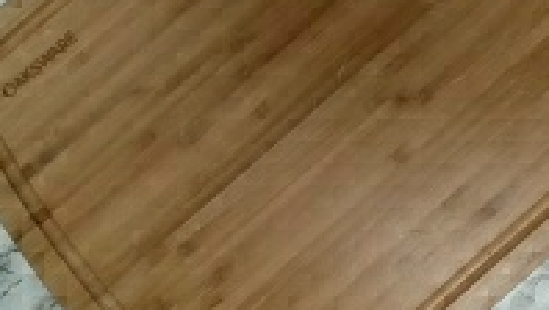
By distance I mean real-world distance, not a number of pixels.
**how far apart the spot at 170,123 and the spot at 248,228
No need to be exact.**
The distance is about 7 centimeters.

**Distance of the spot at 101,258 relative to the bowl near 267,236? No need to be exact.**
I don't see the bowl anywhere in the frame.

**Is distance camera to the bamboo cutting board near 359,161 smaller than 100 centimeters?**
Yes

